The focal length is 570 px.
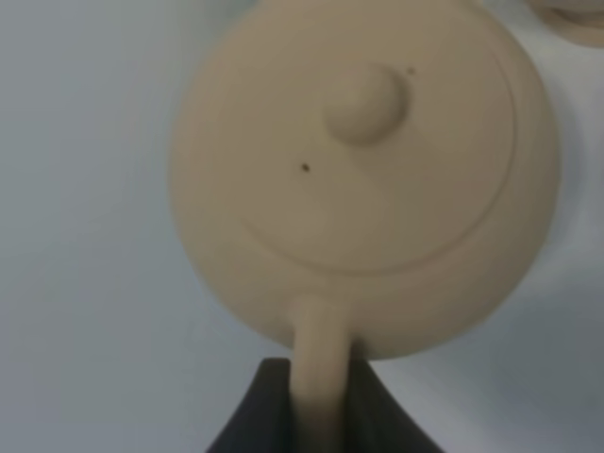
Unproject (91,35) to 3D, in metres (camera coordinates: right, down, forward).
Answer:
(-0.105, -0.094, 0.292)

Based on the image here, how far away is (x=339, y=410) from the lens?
0.093 m

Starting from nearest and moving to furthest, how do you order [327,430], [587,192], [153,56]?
[327,430], [587,192], [153,56]

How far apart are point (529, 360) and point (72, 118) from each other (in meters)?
0.244

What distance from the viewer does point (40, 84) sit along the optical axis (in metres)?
0.301

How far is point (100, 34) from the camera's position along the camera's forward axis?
0.291m

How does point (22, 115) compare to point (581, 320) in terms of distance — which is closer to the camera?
point (581, 320)

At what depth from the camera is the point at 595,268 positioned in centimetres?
19.5

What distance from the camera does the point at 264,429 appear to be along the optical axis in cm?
7.9

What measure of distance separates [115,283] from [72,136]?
0.079 metres

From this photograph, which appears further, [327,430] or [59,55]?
[59,55]

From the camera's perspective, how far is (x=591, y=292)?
0.197m

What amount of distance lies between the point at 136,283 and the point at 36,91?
113 millimetres

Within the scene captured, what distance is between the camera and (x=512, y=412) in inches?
9.23

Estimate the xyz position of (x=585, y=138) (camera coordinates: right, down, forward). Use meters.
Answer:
(0.094, -0.028, 0.191)

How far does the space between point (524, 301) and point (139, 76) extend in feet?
0.683

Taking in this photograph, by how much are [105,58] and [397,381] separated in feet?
0.720

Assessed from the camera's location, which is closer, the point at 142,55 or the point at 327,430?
the point at 327,430

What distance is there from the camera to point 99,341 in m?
0.305

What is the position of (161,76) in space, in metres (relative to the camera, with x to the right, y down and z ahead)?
(-0.069, -0.073, 0.288)

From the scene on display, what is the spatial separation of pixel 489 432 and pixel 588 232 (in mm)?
102

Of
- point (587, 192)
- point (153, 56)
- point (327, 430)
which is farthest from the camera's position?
point (153, 56)

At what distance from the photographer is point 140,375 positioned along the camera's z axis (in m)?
0.301
